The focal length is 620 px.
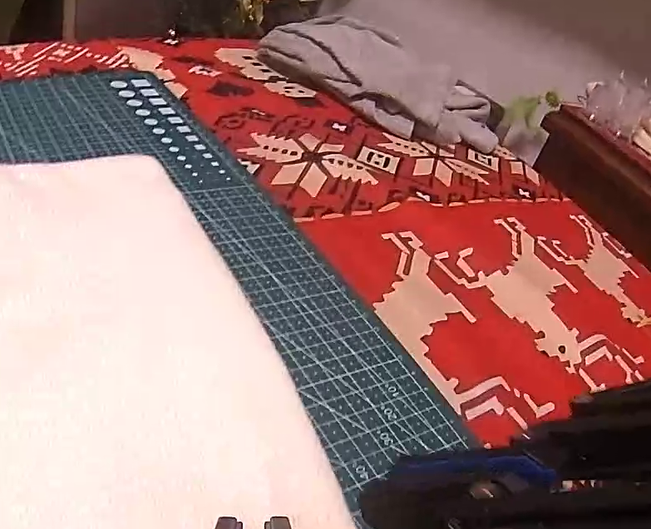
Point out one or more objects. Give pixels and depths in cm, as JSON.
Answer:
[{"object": "folded white towel", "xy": [63, 342], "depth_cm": 18.2}, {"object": "red patterned blanket", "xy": [512, 275], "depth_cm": 39.3}]

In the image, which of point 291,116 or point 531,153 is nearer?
point 291,116

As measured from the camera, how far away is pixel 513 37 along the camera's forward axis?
4.139ft

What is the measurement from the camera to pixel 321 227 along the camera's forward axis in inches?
14.63

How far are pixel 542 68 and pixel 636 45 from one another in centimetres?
23.2

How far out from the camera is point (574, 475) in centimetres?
16.1

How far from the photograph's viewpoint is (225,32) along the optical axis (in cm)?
164.8

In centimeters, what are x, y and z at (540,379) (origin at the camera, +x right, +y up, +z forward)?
(11.9, -5.9, 32.1)

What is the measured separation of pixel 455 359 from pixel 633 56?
1028 millimetres

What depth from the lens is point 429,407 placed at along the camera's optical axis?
10.80 inches

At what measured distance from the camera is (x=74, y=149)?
0.365m

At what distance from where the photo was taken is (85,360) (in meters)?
0.180

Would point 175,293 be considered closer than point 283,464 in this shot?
No

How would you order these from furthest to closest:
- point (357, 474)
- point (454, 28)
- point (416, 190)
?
1. point (454, 28)
2. point (416, 190)
3. point (357, 474)

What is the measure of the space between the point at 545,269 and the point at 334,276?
0.175 m

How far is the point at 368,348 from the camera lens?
0.963 feet

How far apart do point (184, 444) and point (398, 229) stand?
0.257 m

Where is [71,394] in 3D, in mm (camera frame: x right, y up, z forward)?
(-75, -37, 169)
